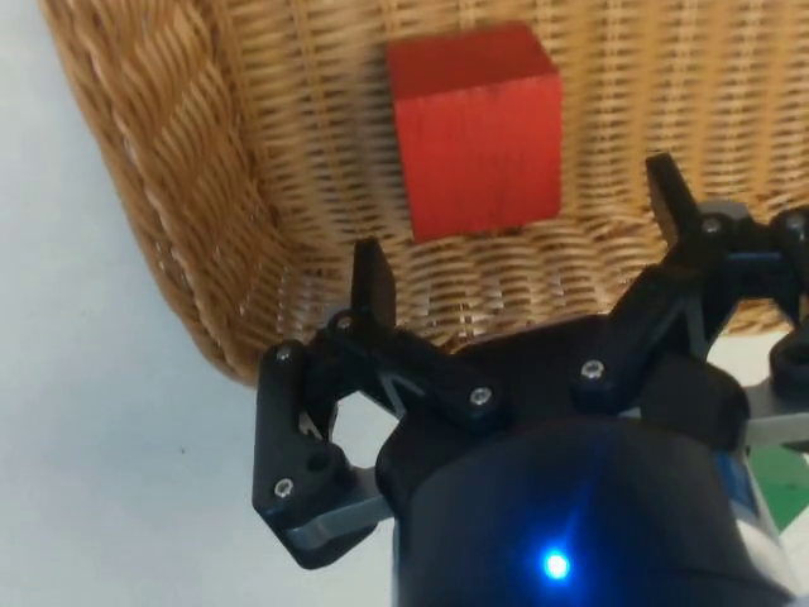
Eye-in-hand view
Jaw opening for the red block? Approximately 4.9 centimetres
Which is nearer to us in this shot, the red block or the basket? The red block
